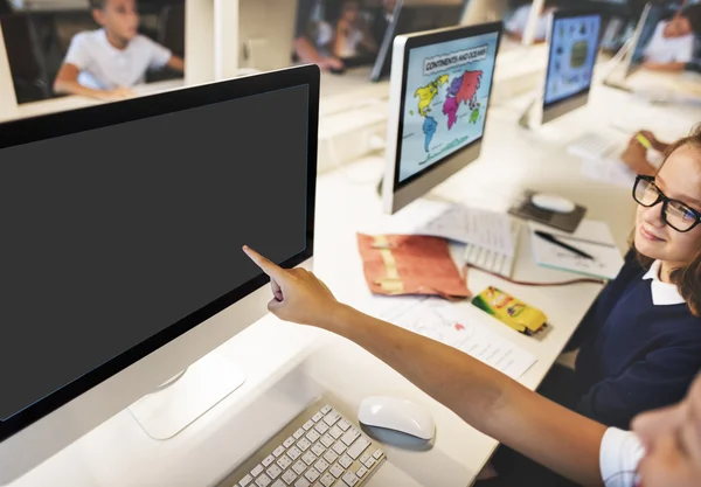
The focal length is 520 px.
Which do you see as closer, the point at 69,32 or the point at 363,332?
the point at 363,332

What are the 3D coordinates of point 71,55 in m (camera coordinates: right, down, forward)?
(-1.12, -0.76, 2.11)

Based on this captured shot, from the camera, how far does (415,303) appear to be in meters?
1.08

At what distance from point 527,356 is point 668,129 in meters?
1.98

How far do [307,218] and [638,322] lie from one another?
0.72m

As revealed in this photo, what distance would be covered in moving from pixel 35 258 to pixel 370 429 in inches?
20.0

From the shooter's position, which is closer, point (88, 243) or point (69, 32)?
point (88, 243)

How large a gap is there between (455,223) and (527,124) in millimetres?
1113

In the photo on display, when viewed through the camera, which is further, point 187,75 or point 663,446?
point 187,75

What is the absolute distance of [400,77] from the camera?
102 cm

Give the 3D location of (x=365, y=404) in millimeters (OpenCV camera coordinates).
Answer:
(22, 247, 803)

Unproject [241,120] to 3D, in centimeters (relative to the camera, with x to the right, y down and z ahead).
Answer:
(-14, -15, 66)

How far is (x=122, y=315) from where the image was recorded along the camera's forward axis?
62cm

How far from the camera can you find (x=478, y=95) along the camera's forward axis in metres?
1.34

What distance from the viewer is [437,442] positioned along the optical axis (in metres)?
0.79

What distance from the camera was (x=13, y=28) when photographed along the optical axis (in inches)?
87.0

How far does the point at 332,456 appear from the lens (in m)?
0.72

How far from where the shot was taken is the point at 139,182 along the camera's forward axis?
0.58 metres

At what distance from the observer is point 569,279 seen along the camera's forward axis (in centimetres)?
121

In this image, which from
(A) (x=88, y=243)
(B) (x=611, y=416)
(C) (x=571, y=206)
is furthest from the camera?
(C) (x=571, y=206)

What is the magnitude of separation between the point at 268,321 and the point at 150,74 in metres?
1.75

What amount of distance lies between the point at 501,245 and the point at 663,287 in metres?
0.37

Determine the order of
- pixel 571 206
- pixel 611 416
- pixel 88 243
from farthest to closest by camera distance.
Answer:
pixel 571 206
pixel 611 416
pixel 88 243
